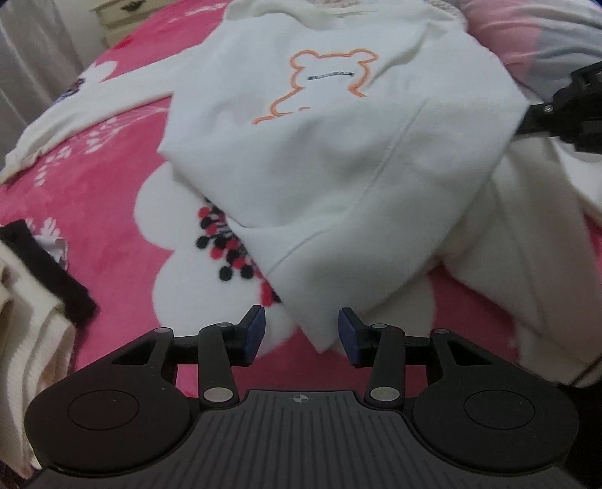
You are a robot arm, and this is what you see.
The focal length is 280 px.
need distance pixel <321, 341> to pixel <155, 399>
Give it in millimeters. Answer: Looks like 100 mm.
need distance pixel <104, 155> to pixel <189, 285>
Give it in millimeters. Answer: Looks like 178 mm.
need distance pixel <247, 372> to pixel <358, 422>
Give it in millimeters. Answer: Looks like 104 mm.
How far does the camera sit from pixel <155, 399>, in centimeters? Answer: That's 6 cm.
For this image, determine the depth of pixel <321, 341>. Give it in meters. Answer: Maybe 0.14 m.
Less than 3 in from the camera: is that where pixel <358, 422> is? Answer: yes
